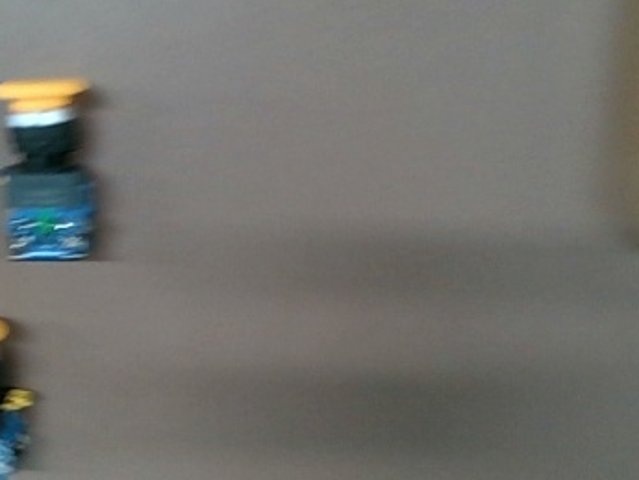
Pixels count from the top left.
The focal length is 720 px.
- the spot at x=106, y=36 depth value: 0.32 meters
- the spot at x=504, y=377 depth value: 0.37 meters
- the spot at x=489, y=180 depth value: 0.35 meters
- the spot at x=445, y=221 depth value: 0.35 meters
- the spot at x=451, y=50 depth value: 0.33 meters
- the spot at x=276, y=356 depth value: 0.36 meters
